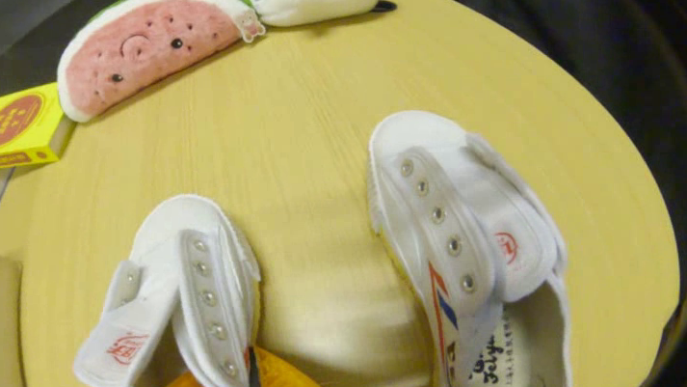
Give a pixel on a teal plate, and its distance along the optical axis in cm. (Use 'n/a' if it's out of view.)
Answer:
n/a
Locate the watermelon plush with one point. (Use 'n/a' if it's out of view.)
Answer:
(x=147, y=47)
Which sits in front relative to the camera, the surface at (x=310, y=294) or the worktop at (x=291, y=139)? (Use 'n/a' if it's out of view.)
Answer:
The surface at (x=310, y=294) is the nearer one.
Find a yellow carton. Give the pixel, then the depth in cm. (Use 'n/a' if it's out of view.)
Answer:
(x=13, y=130), 25.3 cm
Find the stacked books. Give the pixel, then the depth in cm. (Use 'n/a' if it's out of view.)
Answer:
n/a
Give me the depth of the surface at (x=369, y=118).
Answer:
26.4 cm or so.
